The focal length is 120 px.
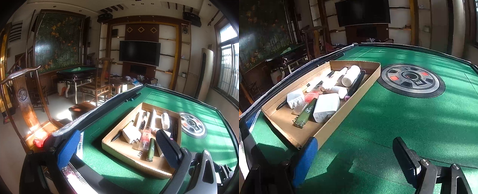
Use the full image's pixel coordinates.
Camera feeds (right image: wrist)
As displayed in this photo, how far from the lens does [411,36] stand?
1.997 metres

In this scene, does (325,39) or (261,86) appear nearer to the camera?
(261,86)

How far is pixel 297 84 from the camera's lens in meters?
0.322

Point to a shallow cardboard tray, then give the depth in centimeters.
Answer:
(348, 110), 22.1 centimeters

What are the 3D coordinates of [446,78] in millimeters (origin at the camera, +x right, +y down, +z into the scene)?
(313, -73, 324)

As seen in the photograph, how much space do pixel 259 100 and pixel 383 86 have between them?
0.426 m

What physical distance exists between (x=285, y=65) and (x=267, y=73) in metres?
1.410

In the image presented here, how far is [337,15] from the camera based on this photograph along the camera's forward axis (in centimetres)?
229.7

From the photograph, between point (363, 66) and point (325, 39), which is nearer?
point (363, 66)

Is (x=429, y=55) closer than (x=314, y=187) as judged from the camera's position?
No

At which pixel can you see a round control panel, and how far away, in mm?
[410,79], 324 mm

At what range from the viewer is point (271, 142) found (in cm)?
17.9

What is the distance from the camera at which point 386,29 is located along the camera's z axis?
2164mm

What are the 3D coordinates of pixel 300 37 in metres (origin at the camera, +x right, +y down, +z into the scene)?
(-1.795, -1.899, 2.975)

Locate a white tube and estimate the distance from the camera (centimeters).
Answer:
[351,75], 31.0 centimeters

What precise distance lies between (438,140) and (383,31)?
2607 millimetres

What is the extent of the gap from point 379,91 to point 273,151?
27.9 cm

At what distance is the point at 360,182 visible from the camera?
121mm

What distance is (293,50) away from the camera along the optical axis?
152.6 cm

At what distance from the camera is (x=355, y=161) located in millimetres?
149

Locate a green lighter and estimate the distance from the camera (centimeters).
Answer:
(306, 113), 21.9 centimeters
